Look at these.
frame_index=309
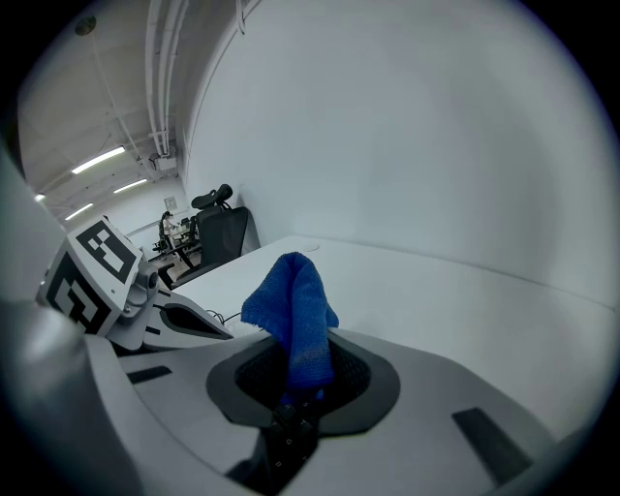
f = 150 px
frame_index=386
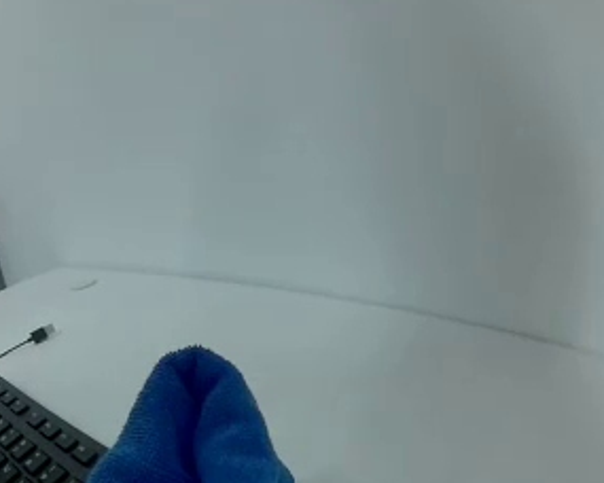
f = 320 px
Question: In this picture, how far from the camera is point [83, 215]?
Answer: 56.3 centimeters

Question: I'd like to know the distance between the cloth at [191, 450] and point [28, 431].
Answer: 17.7 centimeters

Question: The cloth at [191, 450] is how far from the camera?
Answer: 7.8 centimeters

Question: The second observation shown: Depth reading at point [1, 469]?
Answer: 10.8 centimeters

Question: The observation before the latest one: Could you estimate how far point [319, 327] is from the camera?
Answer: 8.4 centimeters

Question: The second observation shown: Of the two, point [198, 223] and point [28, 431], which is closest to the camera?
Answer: Point [28, 431]

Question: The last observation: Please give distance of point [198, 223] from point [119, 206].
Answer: 17.1 centimeters

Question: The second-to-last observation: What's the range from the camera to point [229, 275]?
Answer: 38.7 centimeters

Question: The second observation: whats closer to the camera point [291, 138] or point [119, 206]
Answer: Point [291, 138]

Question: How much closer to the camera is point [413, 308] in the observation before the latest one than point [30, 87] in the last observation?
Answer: 35.8 centimeters

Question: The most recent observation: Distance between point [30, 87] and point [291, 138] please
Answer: 58.1 centimeters

